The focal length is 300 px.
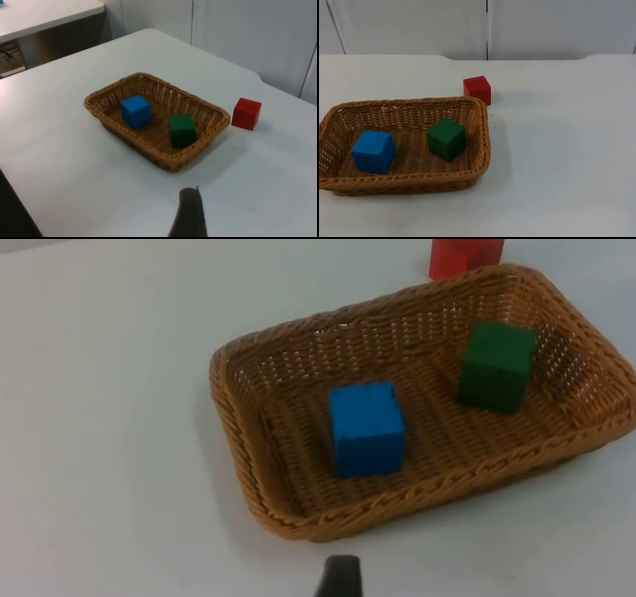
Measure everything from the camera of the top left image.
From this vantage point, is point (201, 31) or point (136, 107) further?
point (201, 31)

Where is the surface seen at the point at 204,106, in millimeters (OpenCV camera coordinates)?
(102, -44, 656)

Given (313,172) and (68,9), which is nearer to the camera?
(313,172)

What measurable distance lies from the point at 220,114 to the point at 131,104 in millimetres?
195

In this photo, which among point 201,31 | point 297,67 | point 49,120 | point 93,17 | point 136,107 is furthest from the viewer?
point 93,17

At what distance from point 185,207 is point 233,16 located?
84.6 centimetres

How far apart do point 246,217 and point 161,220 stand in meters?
0.143

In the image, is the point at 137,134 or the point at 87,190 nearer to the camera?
the point at 87,190

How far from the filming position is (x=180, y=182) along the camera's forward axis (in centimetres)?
57.2

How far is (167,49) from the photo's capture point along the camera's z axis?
1.006 m

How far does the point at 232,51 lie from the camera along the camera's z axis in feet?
2.973

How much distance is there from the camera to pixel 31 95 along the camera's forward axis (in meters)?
0.808

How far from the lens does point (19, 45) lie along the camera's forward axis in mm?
1274

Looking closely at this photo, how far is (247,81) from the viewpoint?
842 mm

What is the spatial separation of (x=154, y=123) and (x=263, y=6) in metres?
0.410

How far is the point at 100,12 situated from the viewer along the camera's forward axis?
4.378 ft

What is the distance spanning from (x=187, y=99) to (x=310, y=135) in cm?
28.0

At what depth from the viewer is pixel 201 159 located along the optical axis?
0.618 m

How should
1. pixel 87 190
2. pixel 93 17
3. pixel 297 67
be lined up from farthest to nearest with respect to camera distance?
pixel 93 17 > pixel 297 67 > pixel 87 190

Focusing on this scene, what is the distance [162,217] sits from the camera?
20.24 inches

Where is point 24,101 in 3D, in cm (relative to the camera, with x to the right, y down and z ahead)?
(-34.2, -6.5, 78.4)

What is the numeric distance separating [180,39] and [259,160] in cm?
59.1

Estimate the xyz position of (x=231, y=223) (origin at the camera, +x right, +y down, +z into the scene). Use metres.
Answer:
(0.121, 0.161, 0.504)
